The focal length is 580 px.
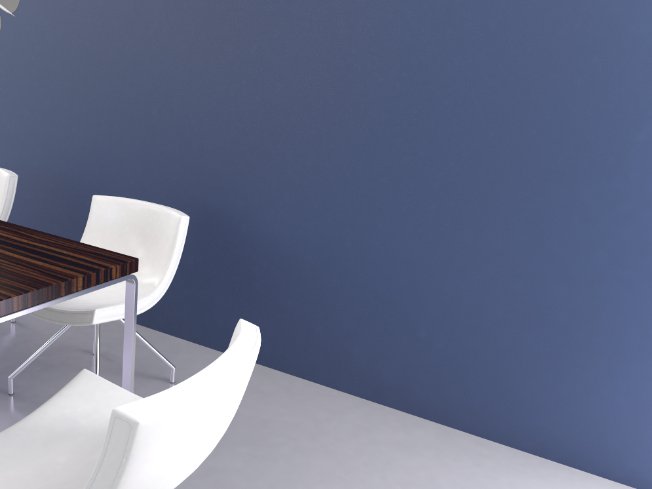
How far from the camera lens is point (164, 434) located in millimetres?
1062

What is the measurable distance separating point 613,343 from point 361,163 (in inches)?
49.2

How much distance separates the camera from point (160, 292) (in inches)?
95.4

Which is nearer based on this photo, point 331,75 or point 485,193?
point 485,193

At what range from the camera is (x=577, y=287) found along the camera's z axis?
2288 mm

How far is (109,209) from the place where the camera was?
2.64 m

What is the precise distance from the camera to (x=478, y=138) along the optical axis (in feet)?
7.66

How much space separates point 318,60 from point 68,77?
1.48 metres

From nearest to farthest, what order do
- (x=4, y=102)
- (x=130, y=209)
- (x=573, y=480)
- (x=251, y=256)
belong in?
(x=573, y=480), (x=130, y=209), (x=251, y=256), (x=4, y=102)

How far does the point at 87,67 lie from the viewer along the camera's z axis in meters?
3.06

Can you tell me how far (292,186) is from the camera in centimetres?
271

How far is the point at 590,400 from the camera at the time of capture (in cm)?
235

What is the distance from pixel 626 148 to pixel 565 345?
0.80 meters

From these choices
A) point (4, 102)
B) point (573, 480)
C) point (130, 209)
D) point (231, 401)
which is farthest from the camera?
point (4, 102)

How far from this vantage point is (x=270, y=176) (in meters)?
2.74

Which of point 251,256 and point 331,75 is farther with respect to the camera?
point 251,256

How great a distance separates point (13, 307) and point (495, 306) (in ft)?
5.85

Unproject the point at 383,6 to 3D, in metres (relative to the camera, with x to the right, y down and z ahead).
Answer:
(0.23, -0.97, 2.39)

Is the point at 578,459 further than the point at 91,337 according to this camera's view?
No

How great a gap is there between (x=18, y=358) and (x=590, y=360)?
2.54 metres

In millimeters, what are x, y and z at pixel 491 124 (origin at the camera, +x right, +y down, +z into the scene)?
(656, -476, 2303)

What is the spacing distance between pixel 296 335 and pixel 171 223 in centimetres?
83

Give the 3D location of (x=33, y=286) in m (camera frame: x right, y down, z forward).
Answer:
(-0.79, 0.11, 1.56)
